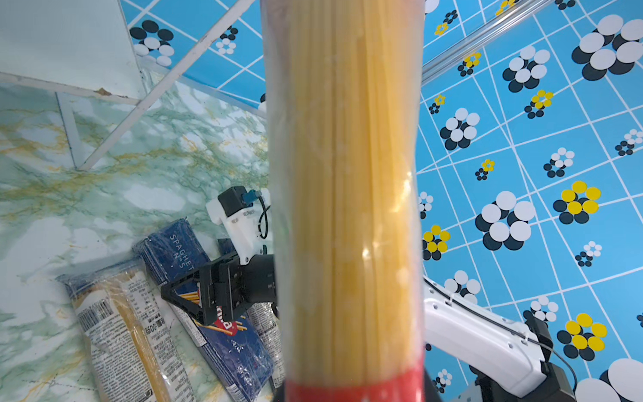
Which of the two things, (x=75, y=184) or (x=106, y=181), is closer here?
(x=75, y=184)

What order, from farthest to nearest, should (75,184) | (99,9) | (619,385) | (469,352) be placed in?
(619,385) → (75,184) → (99,9) → (469,352)

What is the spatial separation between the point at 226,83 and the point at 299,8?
713 millimetres

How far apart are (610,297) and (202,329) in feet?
2.628

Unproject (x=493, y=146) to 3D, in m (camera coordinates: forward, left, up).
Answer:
(0.726, -0.468, 0.137)

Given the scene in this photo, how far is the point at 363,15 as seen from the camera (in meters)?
0.059

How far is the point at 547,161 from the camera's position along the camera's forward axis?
0.650 m

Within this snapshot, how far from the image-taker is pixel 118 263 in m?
0.397

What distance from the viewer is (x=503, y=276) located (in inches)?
27.35

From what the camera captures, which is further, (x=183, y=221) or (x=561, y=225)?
(x=561, y=225)

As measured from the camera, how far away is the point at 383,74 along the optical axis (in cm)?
5.9

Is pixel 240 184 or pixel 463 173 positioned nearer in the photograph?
pixel 240 184

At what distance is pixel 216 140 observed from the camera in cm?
62.9

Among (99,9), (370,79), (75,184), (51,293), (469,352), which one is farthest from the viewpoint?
(75,184)

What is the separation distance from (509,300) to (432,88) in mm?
590

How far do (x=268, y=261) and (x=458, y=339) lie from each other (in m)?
0.237

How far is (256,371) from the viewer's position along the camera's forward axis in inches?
18.19

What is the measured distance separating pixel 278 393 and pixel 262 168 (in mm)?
660

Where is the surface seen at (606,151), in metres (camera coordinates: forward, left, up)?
(0.581, -0.652, 0.105)

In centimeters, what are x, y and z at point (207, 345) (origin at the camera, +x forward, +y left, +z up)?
(43.7, 15.5, -18.7)

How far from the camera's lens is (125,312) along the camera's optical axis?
0.376 m

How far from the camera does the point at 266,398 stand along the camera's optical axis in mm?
505

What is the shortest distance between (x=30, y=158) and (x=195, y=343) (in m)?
0.296
